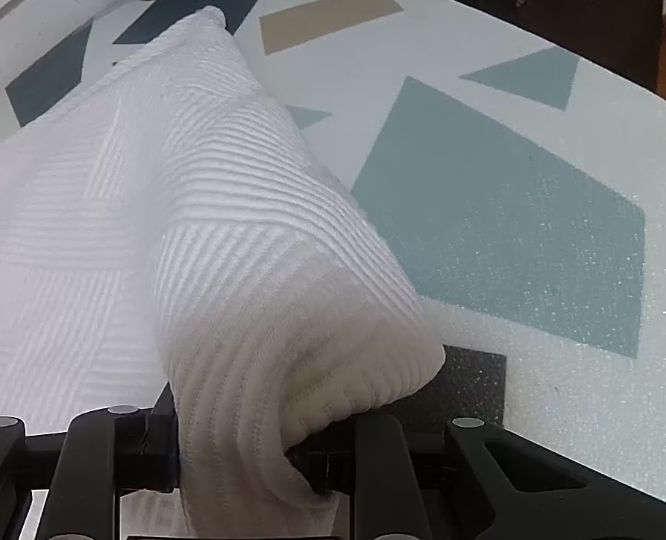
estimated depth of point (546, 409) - 0.167 metres.
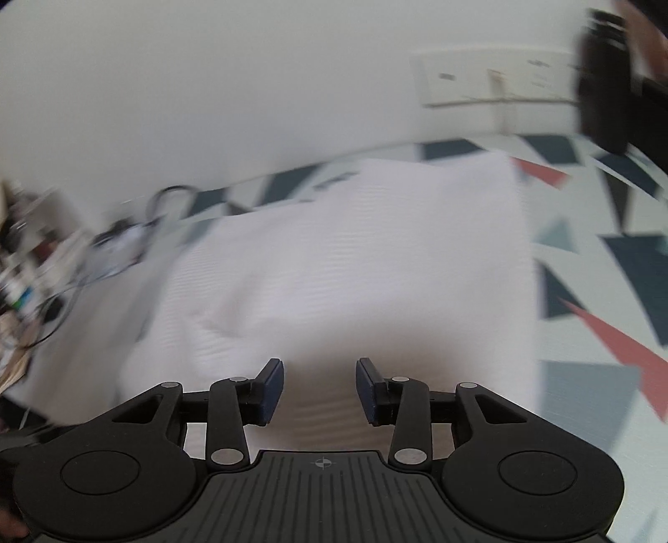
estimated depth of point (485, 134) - 0.438 metres.
